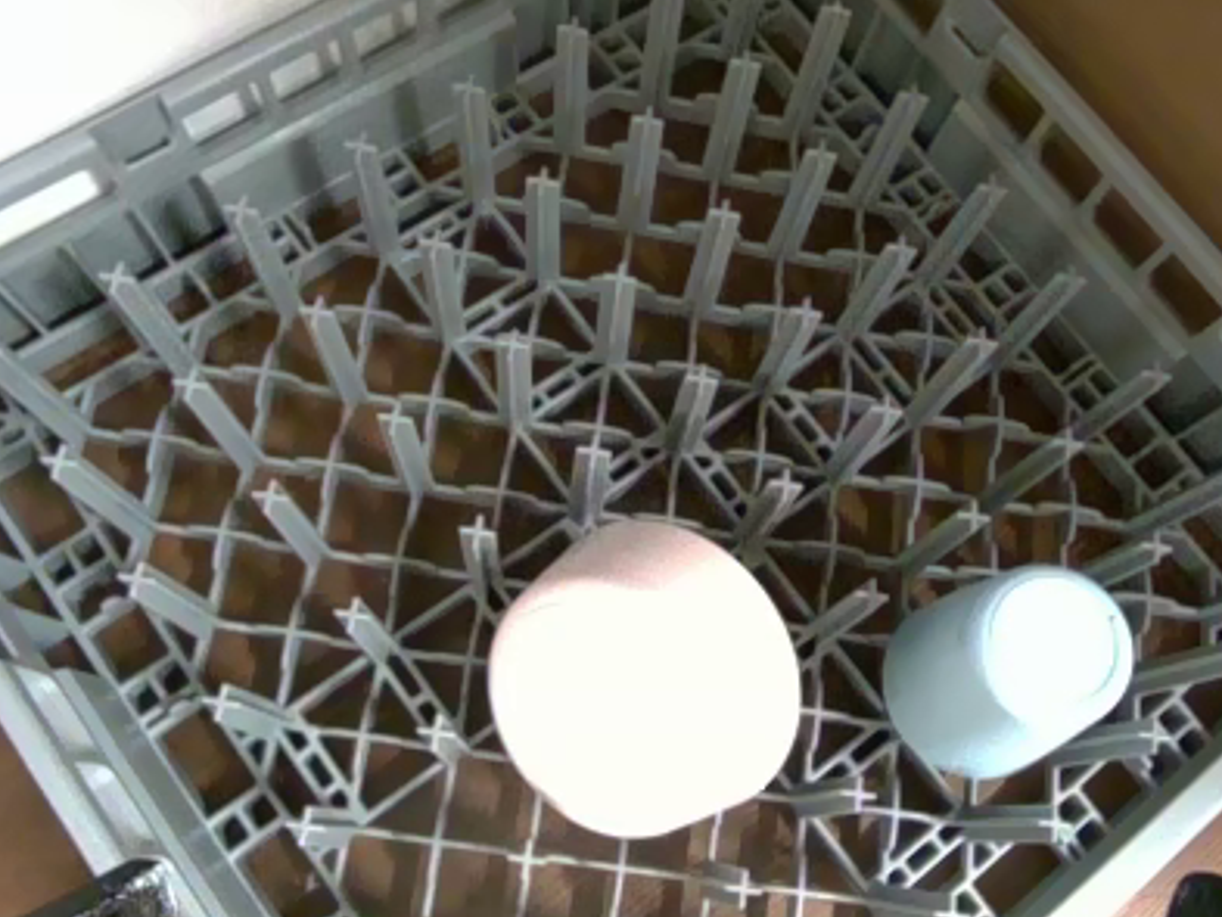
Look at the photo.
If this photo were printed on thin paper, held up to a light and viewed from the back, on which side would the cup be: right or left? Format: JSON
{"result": "left"}
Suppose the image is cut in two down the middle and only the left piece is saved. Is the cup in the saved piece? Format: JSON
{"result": "no"}
